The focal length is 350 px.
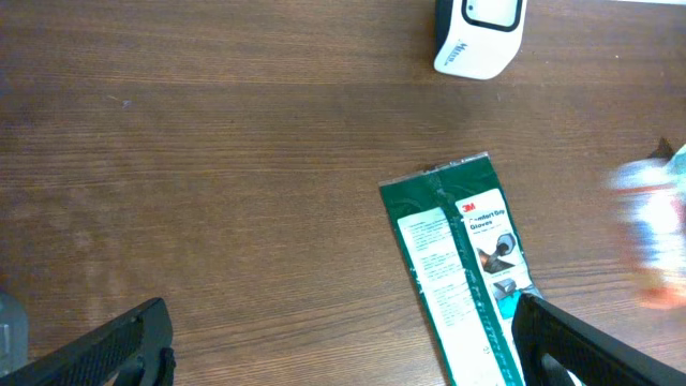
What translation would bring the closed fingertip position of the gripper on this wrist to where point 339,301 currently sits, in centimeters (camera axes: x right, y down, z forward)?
(-0.4, 7.3, 24.8)

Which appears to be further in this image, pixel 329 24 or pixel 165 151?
pixel 329 24

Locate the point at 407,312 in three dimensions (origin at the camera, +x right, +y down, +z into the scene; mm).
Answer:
(65, 121, 356)

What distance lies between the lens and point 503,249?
379mm

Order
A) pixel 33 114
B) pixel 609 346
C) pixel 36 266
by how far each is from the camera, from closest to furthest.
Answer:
pixel 609 346, pixel 36 266, pixel 33 114

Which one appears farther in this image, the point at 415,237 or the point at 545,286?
the point at 545,286

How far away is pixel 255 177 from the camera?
1.167ft

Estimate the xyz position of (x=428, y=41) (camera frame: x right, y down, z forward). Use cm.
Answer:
(10.8, -19.6, 44.6)

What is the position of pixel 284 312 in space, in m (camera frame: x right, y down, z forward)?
(-0.057, 0.113, 0.330)

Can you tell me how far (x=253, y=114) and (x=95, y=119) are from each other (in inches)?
5.89

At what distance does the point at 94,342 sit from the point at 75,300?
0.298 metres

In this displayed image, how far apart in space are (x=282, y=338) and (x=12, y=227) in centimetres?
25.4

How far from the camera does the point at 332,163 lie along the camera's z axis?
0.378 m

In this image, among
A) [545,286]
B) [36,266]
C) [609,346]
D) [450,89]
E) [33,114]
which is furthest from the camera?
[450,89]

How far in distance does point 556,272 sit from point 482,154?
163mm

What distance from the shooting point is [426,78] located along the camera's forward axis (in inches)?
16.96

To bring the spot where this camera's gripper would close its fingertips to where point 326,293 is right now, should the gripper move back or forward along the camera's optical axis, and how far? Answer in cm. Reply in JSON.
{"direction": "forward", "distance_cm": 24.8}

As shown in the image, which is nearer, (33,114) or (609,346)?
(609,346)

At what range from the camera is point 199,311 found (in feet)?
1.031

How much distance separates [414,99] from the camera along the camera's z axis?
42.0 cm

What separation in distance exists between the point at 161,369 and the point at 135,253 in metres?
0.264

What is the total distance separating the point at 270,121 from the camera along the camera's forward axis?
1.226 feet

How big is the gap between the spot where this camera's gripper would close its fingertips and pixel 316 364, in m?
0.263

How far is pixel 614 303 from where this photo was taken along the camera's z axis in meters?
0.412

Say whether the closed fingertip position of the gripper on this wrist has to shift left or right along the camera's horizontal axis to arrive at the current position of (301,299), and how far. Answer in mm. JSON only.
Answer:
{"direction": "left", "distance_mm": 40}

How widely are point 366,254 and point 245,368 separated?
15.4 cm

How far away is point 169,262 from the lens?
0.319 metres
